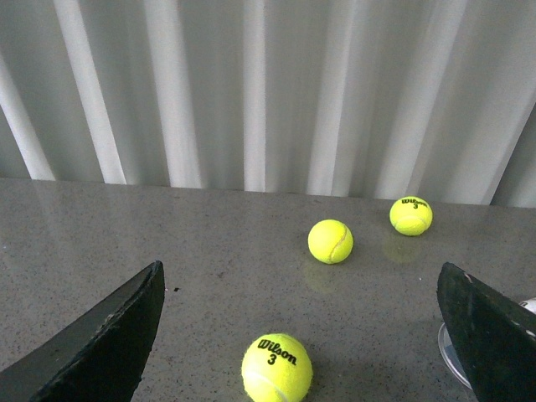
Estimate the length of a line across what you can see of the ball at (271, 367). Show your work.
Actual span: about 6.7 cm
Endpoints: (241, 367), (311, 367)
Span in pixels = 311 - 241 = 70 px
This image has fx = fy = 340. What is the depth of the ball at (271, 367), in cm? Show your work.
Depth = focal length * actual span / span in pixels = 340 * 6.7 / 70 = 32.5 cm
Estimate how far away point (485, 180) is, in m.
0.654
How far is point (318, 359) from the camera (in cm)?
37.0
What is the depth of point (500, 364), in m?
0.077
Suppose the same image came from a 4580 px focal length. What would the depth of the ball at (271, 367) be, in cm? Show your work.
Depth = focal length * actual span / span in pixels = 4580 * 6.7 / 70 = 438.4 cm
